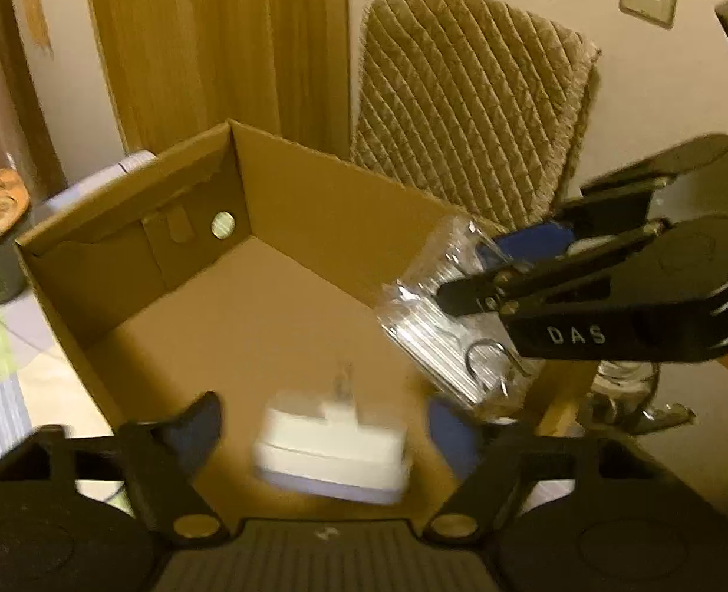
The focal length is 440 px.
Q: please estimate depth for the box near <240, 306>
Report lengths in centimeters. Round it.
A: Depth: 38 cm.
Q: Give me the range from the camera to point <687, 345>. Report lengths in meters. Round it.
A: 0.09 m or so.
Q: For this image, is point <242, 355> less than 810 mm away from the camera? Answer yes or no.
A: yes
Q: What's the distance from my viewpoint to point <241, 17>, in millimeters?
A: 597 mm or so.
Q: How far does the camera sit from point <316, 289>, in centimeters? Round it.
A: I'd say 39 cm.
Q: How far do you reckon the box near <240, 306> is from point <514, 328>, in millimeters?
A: That's roughly 284 mm.
